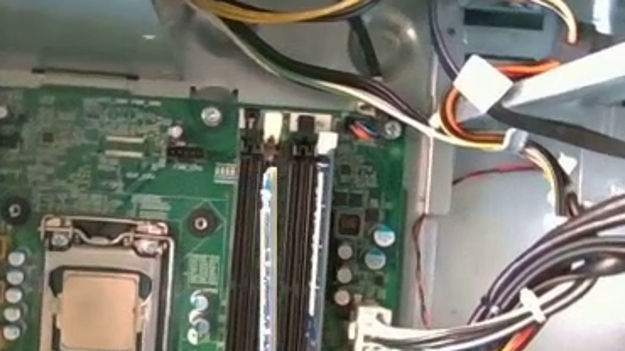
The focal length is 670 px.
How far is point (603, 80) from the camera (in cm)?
15.5
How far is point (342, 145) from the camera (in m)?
0.27
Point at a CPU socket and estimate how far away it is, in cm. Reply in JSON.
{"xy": [107, 282], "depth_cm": 26.5}
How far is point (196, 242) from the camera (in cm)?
27.1
